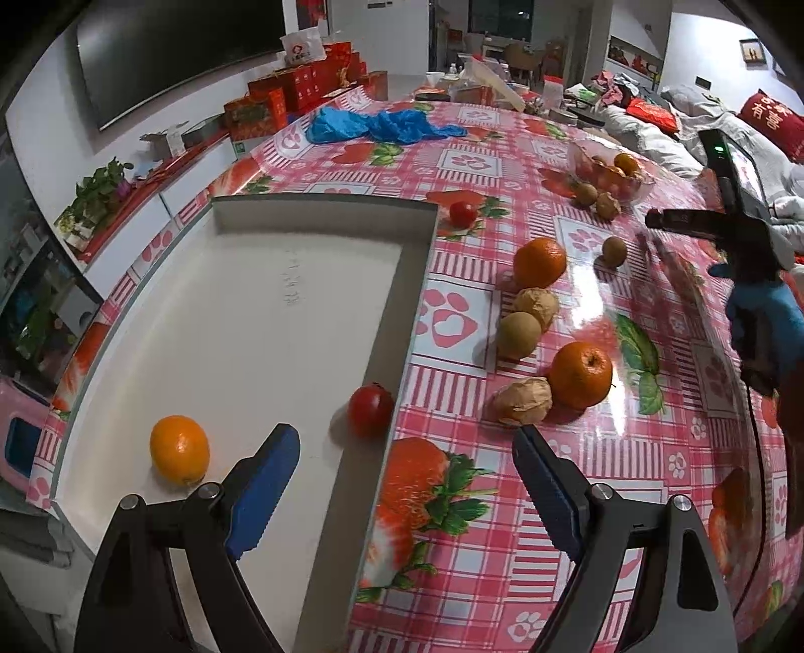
the cherry tomato at [370, 409] est. width ... 2.2 cm
which nearer the cherry tomato at [370, 409] vs the white tray ... The cherry tomato
